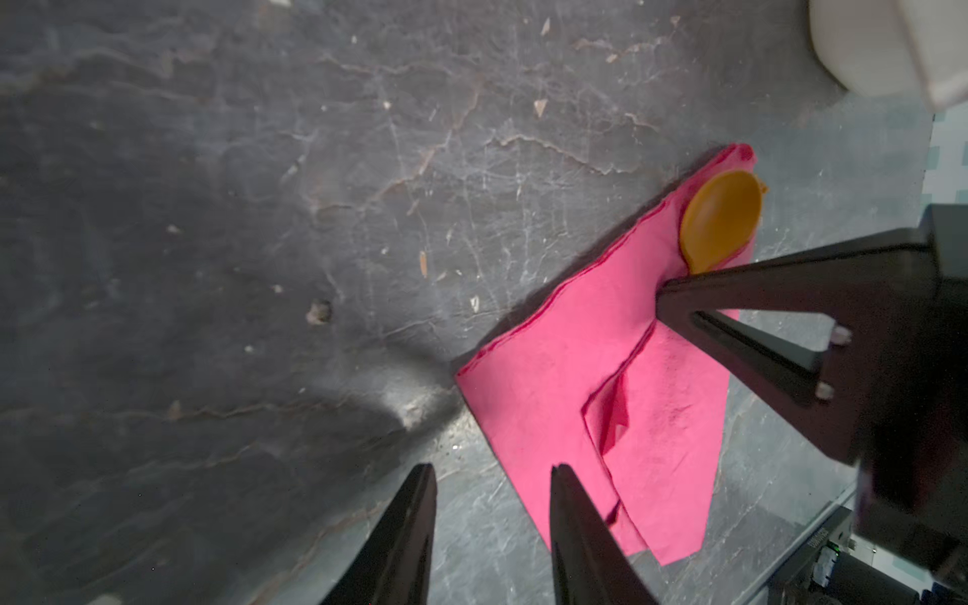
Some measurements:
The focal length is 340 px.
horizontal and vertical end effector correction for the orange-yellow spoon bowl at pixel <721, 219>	Right: 11.2 cm, then up: 4.4 cm
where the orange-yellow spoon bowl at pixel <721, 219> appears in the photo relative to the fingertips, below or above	Above
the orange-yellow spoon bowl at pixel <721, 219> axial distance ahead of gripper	9.7 cm
